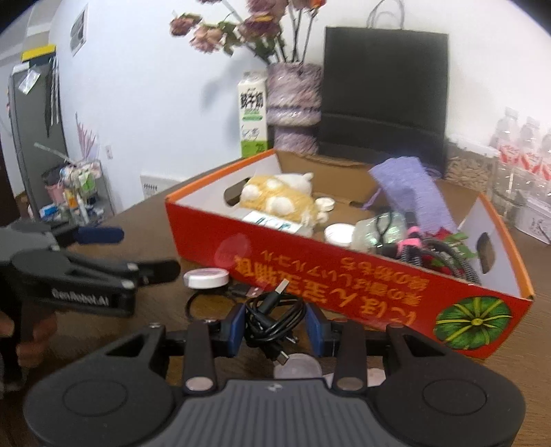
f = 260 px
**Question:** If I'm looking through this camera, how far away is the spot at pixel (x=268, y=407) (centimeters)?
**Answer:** That's 4.8 centimeters.

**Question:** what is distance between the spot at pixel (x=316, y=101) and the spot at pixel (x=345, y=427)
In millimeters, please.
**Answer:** Around 572 millimeters, point to point.

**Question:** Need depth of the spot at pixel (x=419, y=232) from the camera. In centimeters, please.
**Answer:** 19.3 centimeters or so.

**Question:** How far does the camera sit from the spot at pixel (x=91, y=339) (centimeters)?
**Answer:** About 17.6 centimeters.

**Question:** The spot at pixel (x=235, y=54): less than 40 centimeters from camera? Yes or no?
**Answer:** no

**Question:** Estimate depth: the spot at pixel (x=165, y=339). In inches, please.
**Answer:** It's 3.2 inches away.

